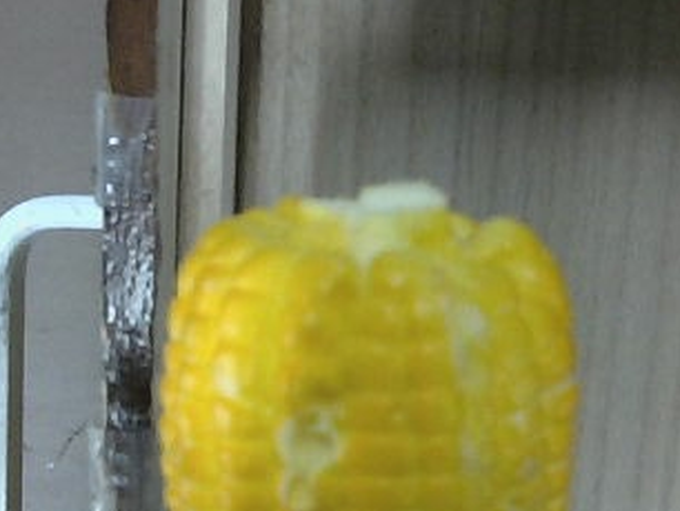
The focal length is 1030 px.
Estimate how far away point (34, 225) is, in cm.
21.7
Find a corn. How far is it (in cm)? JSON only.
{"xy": [367, 421], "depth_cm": 10.4}
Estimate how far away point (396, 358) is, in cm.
10.5
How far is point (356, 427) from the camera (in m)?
0.10
